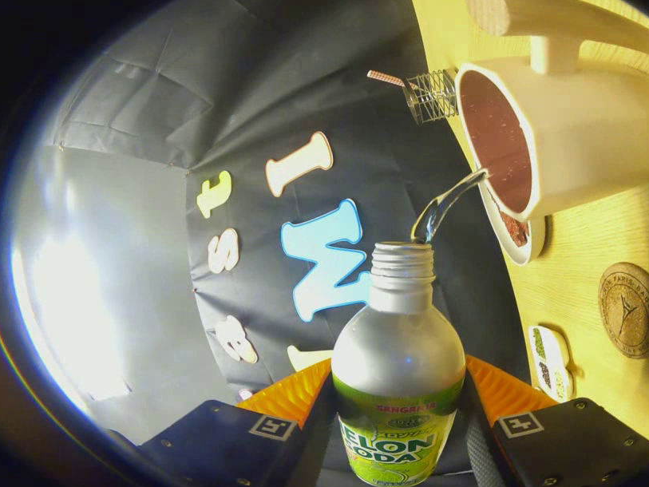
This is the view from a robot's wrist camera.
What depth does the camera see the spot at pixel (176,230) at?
1344 mm
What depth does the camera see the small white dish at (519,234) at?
274 mm
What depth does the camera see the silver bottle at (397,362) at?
88 mm
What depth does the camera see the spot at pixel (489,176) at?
110 mm
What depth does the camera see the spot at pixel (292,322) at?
831 mm
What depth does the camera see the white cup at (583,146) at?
41 mm
